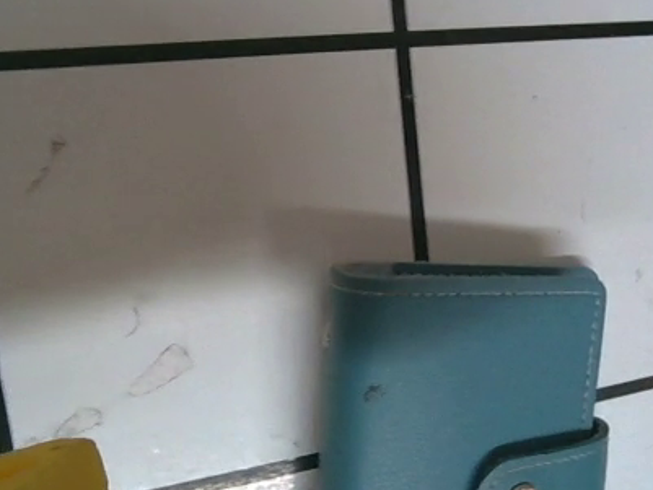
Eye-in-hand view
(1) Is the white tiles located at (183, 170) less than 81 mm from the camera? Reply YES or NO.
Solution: NO
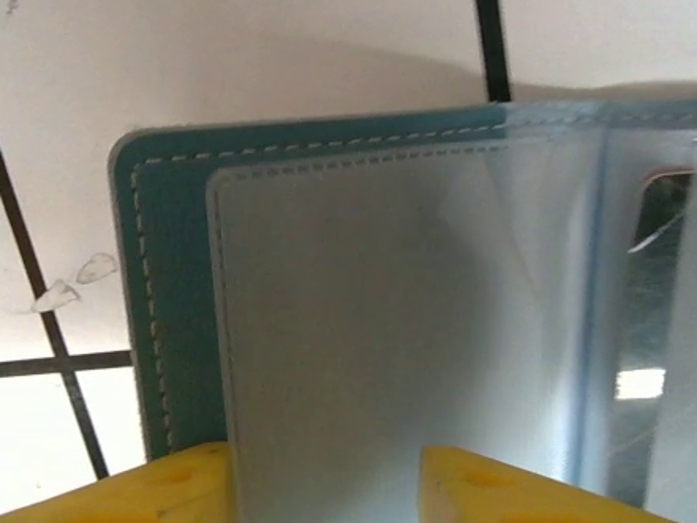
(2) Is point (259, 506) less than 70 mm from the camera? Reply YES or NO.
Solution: NO
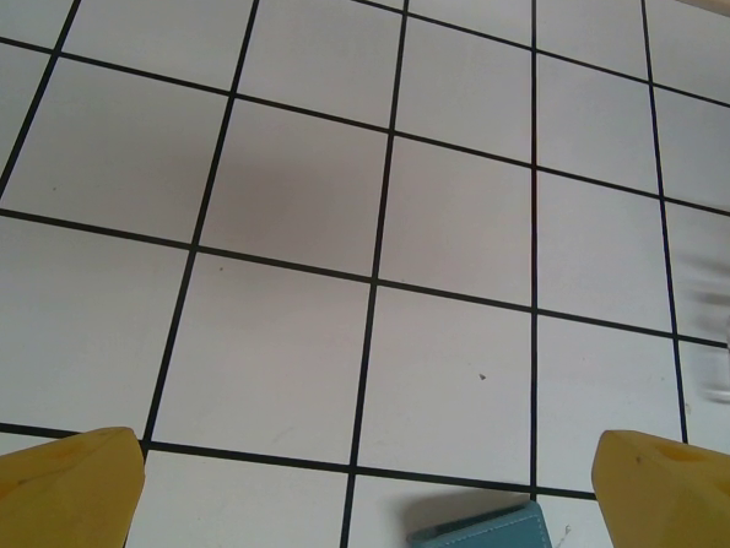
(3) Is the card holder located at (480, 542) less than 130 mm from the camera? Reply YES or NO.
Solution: NO
